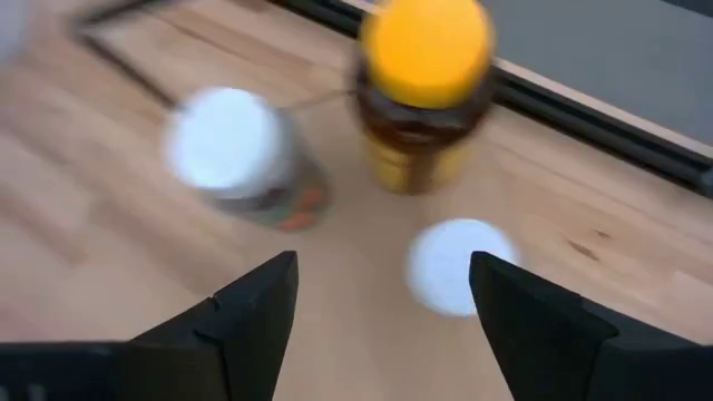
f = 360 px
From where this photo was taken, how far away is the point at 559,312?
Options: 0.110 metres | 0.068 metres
0.068 metres
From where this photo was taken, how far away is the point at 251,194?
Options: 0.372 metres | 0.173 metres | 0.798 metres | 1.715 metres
0.173 metres
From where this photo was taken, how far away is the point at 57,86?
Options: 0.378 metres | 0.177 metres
0.378 metres
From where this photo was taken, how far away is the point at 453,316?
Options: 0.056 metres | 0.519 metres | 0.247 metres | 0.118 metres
0.247 metres
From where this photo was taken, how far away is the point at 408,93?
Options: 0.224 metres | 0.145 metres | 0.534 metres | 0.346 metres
0.145 metres
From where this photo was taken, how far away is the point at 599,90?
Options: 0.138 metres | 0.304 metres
0.304 metres
